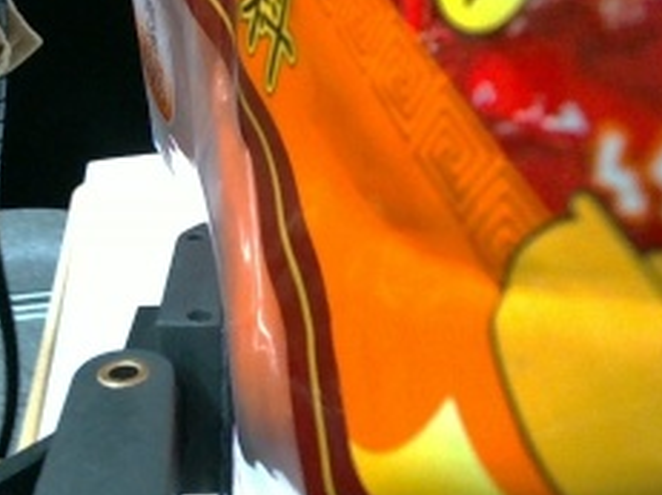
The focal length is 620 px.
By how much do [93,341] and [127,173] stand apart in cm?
17.7

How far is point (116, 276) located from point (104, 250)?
0.027m

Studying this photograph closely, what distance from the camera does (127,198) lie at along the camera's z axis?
1.374 feet

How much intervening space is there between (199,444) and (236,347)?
1.6 cm

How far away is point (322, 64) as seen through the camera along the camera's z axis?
0.067 m

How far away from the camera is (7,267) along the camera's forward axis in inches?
57.18

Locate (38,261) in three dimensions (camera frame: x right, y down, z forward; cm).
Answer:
(-73.0, 3.7, 147.3)

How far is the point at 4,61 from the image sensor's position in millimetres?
255

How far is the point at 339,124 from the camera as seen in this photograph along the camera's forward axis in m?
0.066

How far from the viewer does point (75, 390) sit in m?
0.076

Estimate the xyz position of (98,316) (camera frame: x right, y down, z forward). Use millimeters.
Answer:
(-126, 37, 324)

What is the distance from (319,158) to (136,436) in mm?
38

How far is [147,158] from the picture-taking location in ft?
1.522

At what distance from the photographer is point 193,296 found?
3.81 inches

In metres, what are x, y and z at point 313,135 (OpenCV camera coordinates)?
(-0.002, -0.012, 0.069)

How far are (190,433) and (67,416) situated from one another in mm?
22

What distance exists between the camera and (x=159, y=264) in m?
0.362
